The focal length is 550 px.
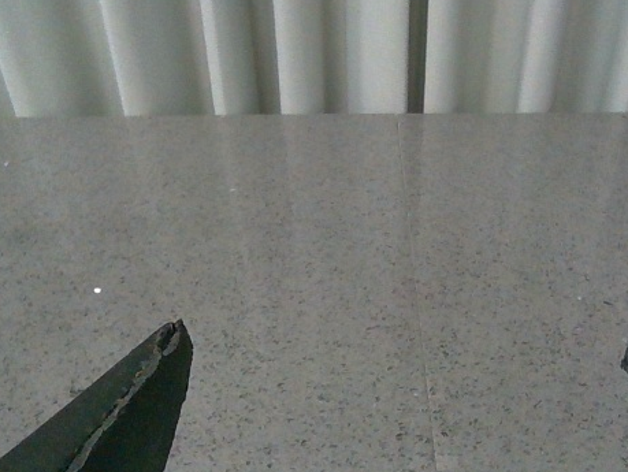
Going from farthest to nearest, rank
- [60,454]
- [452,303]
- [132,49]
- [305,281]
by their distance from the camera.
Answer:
[132,49] > [305,281] > [452,303] > [60,454]

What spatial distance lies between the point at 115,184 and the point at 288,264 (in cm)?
22.0

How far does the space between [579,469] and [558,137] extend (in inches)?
16.47

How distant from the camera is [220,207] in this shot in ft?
1.561

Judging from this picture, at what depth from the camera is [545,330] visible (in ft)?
1.075

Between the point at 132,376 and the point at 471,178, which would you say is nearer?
the point at 132,376

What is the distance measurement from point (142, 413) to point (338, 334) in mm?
257

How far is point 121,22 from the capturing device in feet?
2.074

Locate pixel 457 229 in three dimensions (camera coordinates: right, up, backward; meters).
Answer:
(0.115, 0.006, -0.429)

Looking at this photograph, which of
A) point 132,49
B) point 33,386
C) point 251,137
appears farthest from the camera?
point 132,49

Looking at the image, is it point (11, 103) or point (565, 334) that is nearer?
point (565, 334)

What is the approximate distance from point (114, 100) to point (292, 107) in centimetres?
23.6

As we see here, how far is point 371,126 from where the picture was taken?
62.2cm

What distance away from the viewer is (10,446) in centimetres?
28.1

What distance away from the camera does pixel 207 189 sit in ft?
1.655

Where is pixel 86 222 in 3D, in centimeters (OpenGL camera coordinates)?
(-18.9, 1.2, -46.5)

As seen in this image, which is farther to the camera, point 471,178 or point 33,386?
point 471,178

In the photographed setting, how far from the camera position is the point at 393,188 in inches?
19.37

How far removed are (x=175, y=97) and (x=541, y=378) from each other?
1.879 feet

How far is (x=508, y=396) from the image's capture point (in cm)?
28.8

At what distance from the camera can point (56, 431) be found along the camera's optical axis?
0.073 meters

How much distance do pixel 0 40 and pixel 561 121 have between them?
664mm

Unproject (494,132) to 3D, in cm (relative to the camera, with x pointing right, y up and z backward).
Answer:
(20.4, 11.7, -59.7)
